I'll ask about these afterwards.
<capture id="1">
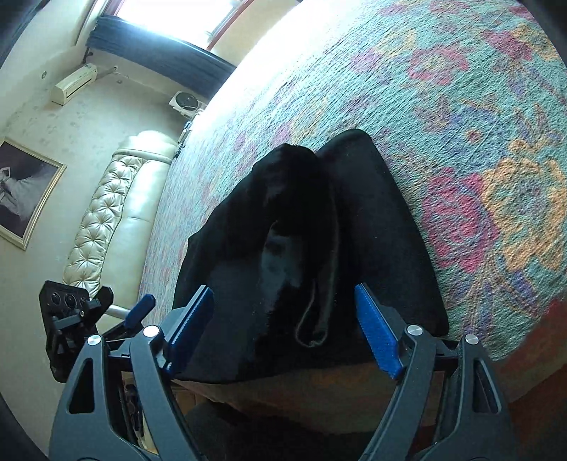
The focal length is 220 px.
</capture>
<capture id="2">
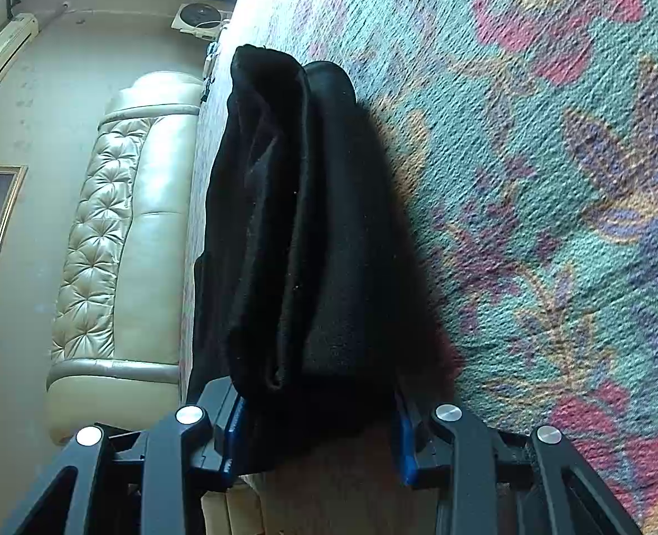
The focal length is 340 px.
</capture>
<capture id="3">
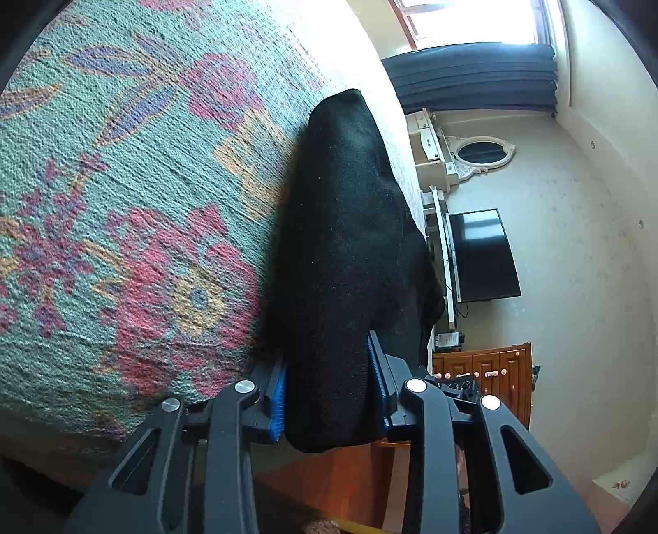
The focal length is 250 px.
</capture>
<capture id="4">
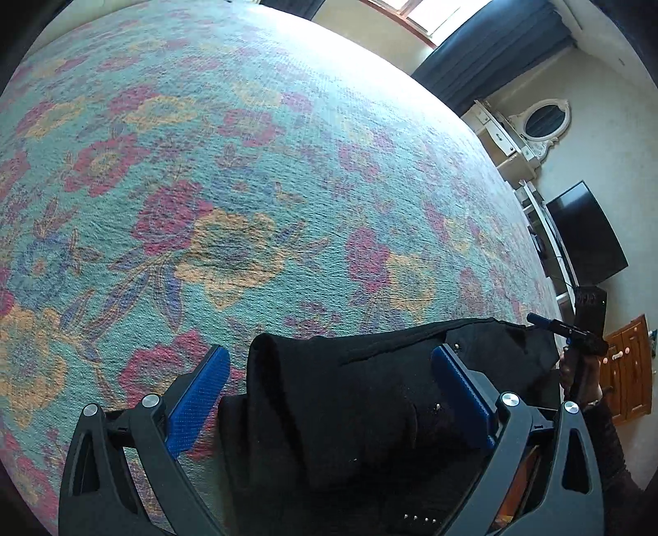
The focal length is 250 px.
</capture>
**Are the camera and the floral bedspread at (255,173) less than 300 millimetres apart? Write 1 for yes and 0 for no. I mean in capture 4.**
1

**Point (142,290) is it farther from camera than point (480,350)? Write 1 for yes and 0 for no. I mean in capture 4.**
0

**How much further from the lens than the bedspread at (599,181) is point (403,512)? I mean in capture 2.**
About 56 millimetres.

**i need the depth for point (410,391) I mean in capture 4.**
About 168 millimetres.

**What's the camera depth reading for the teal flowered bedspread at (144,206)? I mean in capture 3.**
About 65 millimetres.

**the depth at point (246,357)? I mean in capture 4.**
About 141 millimetres.

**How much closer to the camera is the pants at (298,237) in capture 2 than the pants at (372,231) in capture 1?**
46 millimetres.

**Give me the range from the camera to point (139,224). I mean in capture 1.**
About 1292 millimetres.

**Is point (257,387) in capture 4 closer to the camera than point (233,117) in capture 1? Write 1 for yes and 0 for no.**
1

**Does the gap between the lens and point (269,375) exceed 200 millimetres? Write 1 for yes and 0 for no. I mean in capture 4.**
0

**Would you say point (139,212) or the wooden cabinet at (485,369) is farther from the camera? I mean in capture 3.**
The wooden cabinet at (485,369).

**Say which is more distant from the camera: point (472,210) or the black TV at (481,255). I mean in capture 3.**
Point (472,210).

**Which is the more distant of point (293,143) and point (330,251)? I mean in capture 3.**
Point (293,143).

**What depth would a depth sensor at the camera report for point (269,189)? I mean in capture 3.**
About 129 millimetres.

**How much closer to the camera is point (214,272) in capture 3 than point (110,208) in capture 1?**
1147 millimetres.

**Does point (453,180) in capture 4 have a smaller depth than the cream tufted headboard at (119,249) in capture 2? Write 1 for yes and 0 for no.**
1

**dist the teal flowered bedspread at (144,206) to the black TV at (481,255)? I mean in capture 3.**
About 2091 millimetres.

